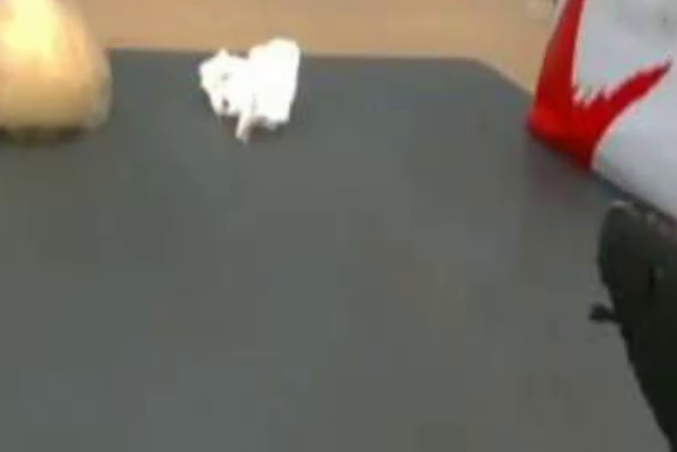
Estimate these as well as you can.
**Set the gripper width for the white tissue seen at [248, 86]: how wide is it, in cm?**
5.5 centimetres

